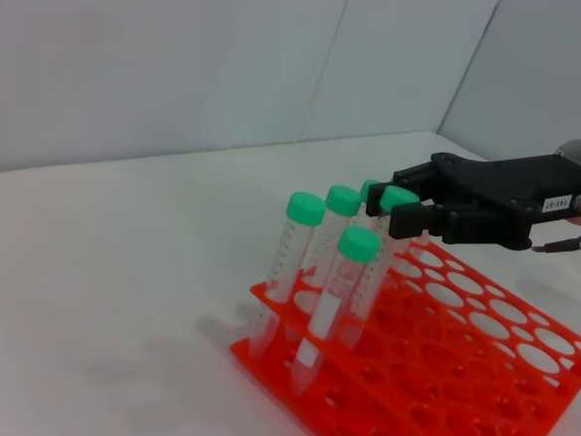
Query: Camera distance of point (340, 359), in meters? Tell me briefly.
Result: The camera is 0.331 metres from point (340, 359).
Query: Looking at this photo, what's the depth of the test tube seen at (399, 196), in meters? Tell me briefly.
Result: 0.359 metres or so.
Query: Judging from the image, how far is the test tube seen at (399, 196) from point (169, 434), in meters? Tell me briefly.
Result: I get 0.183 metres.
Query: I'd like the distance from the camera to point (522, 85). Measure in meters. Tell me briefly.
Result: Maybe 0.956 metres.
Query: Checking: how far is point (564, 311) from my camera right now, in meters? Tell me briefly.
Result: About 0.603 metres.
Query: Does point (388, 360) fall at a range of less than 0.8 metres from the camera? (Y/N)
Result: Y
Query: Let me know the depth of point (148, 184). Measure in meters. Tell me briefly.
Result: I'd estimate 0.545 metres.
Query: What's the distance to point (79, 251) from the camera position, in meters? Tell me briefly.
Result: Around 0.425 metres.
